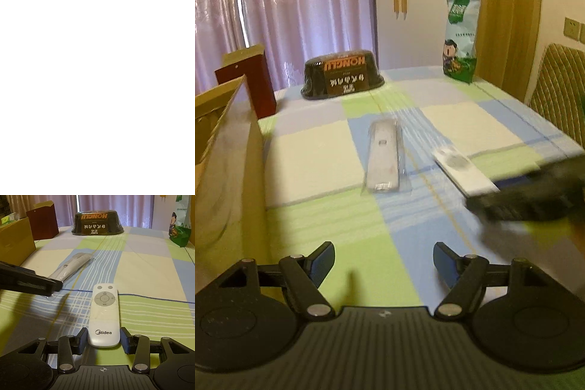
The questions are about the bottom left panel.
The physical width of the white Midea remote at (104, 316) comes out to 3.6 cm.
